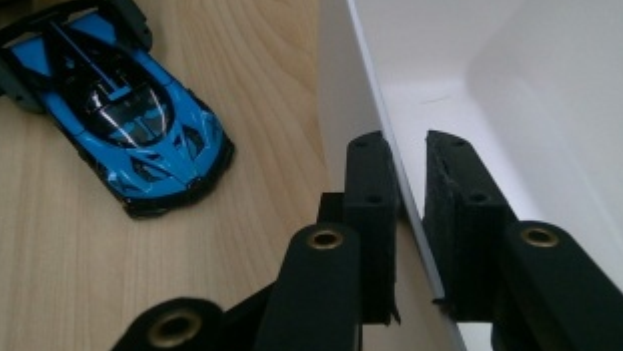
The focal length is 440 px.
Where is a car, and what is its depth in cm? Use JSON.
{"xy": [139, 125], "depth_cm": 23.7}
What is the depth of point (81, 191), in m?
0.238
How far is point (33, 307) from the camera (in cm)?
20.3
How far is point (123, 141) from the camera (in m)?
0.231
